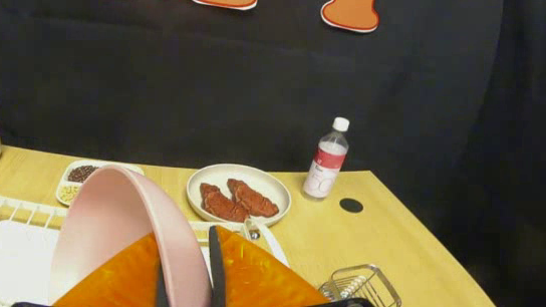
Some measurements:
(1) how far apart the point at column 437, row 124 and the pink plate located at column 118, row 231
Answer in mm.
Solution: I'd say 889 mm.
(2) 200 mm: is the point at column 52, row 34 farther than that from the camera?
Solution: Yep
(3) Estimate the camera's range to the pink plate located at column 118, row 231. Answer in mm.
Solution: Depth: 194 mm.
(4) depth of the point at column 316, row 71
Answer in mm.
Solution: 699 mm from the camera.
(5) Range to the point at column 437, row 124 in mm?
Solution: Maybe 861 mm.
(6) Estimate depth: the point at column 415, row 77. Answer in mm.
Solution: Maybe 771 mm.
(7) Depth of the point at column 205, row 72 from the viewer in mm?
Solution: Its depth is about 641 mm.
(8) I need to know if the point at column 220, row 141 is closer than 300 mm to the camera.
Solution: Nope
